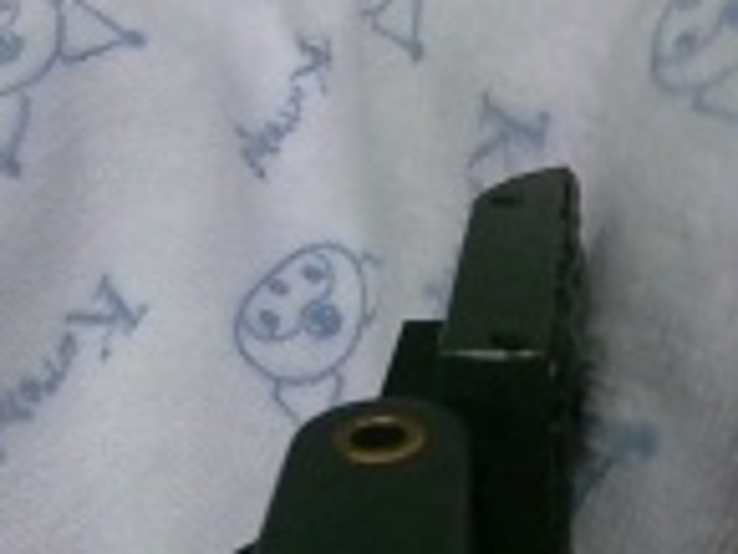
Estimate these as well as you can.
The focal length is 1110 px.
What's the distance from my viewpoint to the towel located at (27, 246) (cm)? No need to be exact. 14 centimetres
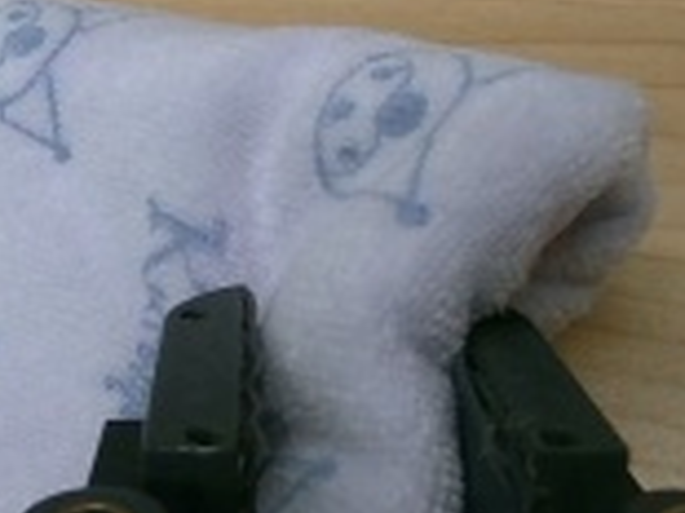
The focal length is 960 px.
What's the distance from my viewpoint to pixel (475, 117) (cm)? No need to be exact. 9 centimetres
